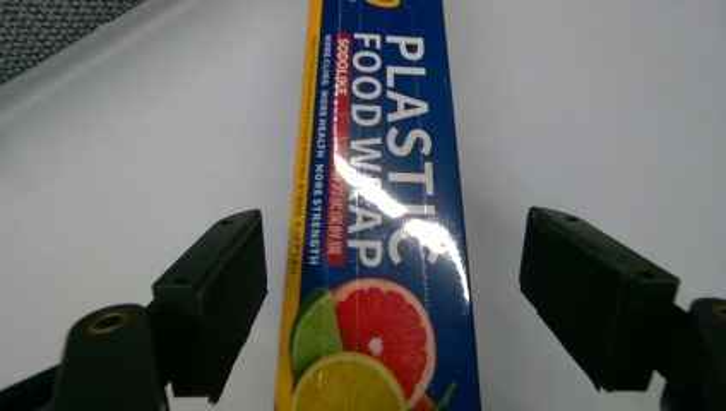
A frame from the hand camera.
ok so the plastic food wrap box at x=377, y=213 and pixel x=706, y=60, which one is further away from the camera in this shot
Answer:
pixel x=706, y=60
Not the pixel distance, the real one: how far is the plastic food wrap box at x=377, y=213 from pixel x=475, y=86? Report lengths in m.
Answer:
0.125
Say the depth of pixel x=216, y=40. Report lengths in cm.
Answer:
21.0
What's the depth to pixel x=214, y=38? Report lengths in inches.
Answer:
8.3
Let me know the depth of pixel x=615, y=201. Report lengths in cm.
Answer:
17.8
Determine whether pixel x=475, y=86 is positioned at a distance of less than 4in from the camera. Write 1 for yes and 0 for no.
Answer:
0
